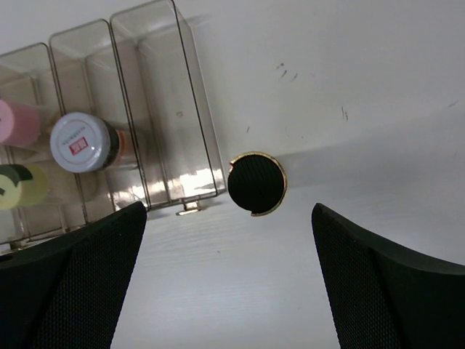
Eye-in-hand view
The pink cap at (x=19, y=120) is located 267 mm from the end effector's fingertips.
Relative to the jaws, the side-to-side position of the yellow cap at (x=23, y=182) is 212 mm left.
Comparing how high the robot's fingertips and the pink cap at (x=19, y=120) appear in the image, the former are lower.
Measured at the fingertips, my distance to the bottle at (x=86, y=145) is 206 mm.
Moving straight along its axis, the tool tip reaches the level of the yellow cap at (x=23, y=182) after 92 mm.
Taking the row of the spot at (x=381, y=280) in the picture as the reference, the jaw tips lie above it.
